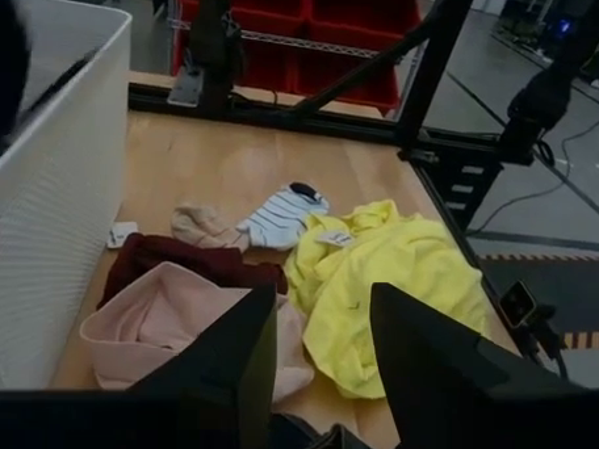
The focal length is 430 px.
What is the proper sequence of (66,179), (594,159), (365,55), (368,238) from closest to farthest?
1. (66,179)
2. (368,238)
3. (365,55)
4. (594,159)

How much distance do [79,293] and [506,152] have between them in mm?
816

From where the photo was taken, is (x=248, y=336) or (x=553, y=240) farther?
(x=553, y=240)

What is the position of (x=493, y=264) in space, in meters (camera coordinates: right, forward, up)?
(0.896, 1.989, -0.186)

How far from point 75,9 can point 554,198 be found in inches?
113.40

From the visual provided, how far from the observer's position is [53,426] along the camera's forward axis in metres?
0.04

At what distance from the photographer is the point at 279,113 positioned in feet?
2.57

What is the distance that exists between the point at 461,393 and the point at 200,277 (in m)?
0.33

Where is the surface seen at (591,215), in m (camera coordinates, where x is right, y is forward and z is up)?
(1.748, 2.576, 0.051)

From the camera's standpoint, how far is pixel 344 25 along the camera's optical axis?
202.6cm

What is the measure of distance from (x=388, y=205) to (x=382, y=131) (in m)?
0.32

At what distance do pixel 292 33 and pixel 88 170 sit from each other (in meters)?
1.89

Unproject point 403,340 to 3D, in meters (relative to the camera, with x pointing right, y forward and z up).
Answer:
(0.020, 0.084, -0.023)

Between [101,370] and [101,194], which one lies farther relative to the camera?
[101,194]

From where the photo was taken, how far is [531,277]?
1.97 metres

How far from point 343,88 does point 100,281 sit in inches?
21.42

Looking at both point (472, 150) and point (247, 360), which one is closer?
point (247, 360)

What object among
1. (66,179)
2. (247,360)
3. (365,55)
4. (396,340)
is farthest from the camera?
(365,55)

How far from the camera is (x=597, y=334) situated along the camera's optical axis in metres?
1.75

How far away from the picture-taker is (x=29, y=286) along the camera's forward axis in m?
0.25

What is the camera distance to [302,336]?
387 millimetres

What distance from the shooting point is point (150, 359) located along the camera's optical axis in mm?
325

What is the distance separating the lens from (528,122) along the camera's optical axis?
0.82 metres
